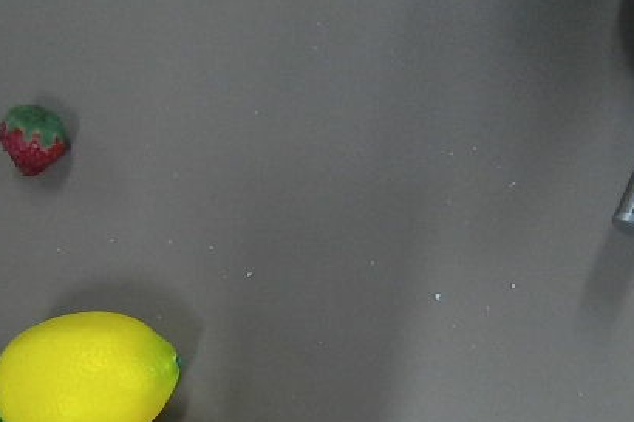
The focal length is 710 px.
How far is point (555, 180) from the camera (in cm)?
34.6
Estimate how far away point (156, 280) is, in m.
0.376
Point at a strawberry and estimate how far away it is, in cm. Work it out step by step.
Location: (33, 133)
Opposite edges: (8, 153), (57, 117)
Size in the image = sqrt((57 - 8)^2 + (153 - 117)^2) = 61 px
Actual size: about 3.0 cm
Depth = focal length * actual size / size in the image = 710 * 3.0 / 61 = 34.9 cm
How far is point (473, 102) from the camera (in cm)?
35.0
